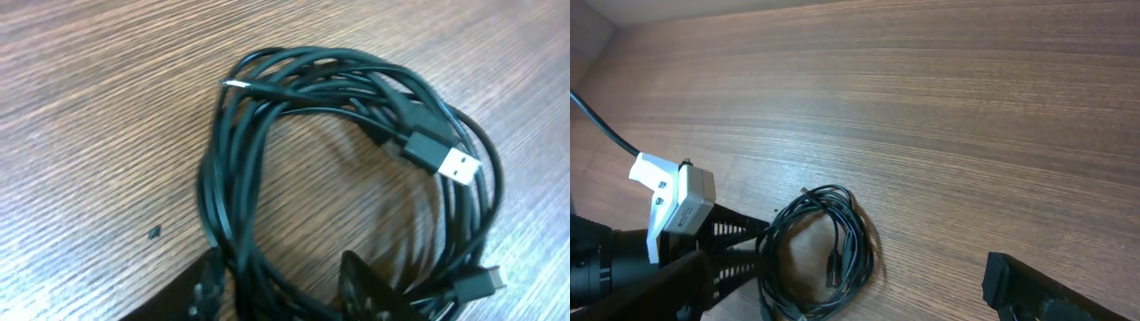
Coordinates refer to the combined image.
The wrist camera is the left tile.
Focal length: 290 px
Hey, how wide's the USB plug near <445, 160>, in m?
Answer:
0.011 m
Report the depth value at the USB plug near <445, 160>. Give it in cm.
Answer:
10.8 cm
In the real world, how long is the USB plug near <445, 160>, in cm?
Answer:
2.8 cm
